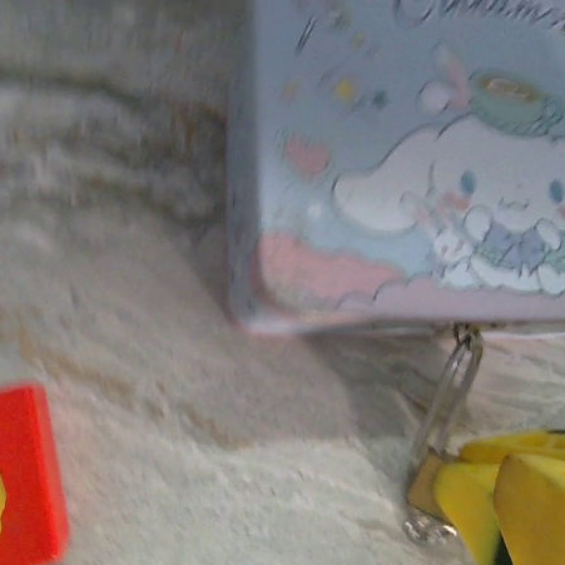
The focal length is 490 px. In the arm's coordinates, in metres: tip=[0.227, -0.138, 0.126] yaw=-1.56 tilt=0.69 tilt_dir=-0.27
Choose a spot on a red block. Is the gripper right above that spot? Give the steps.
Red block: pixel (0, 425)
Going straight down, the gripper lands at: (184, 444)
Gap right in the picture ≈ -0.064 m
Gap up in the picture ≈ 0.010 m
Picture right, in the arm's axes = (cos(yaw), sin(yaw)) = (cos(-1.56), sin(-1.56)) = (0.011, -1.000)
Picture up, in the arm's axes = (-sin(yaw), cos(yaw)) = (1.000, 0.011)
Move = gap right × picture right + gap up × picture up = -0.064 × (0.011, -1.000) + 0.010 × (1.000, 0.011) = (0.009, 0.064) m
New position = tip + move = (0.227, -0.138) + (0.009, 0.064) = (0.236, -0.074) m
Distance to move = √(0.009² + 0.064²) = 0.065 m
Lined up (within 0.02 m)? 0.065 ≥ 0.02, so no
